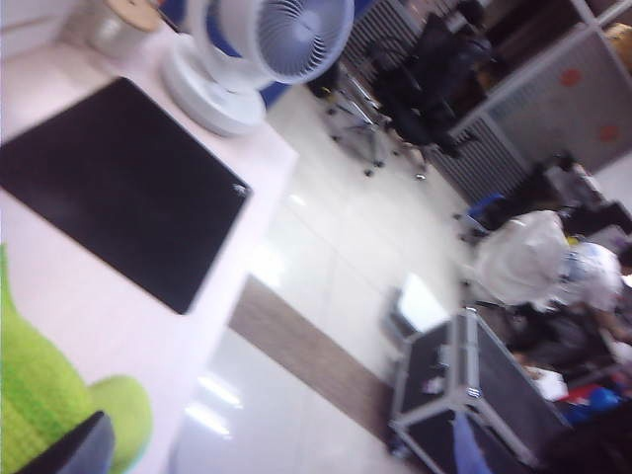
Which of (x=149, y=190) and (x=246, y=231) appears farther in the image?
(x=246, y=231)

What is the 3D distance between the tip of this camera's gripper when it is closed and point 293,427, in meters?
1.581

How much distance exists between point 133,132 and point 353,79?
3496 millimetres

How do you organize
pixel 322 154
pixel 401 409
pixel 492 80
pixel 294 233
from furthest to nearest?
pixel 492 80, pixel 322 154, pixel 294 233, pixel 401 409

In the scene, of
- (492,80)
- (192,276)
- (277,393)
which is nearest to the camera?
(192,276)

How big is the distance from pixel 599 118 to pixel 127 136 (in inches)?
185.03

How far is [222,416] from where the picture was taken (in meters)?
1.372

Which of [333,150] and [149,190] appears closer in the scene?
[149,190]

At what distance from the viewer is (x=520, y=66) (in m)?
4.228

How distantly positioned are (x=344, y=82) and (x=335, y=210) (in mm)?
1675

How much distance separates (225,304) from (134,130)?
28.7cm

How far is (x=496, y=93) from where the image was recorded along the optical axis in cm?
427.7

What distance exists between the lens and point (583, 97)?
4.166 m

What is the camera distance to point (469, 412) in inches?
64.40

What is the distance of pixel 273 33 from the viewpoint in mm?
693

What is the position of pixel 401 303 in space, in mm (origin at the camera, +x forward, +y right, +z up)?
(2361, 406, -346)

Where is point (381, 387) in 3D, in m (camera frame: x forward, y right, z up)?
(2.060, 0.262, -0.686)

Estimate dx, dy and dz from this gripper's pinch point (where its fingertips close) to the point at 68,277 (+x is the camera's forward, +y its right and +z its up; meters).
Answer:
(0.367, -0.253, -0.003)

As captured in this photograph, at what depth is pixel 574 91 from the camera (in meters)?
4.158

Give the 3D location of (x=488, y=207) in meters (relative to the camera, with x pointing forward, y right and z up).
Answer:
(4.575, 1.669, 0.308)

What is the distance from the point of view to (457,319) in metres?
2.053

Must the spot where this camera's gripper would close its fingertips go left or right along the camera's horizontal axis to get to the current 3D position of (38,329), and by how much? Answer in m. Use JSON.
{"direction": "left", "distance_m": 0.254}

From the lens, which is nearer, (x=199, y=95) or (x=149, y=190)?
(x=149, y=190)

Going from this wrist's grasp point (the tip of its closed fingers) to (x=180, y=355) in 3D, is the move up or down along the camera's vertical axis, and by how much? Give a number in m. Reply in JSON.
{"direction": "down", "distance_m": 0.096}

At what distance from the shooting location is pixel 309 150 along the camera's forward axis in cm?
291.9

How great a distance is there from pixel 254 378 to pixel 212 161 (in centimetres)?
99.8

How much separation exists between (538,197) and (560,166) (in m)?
0.334
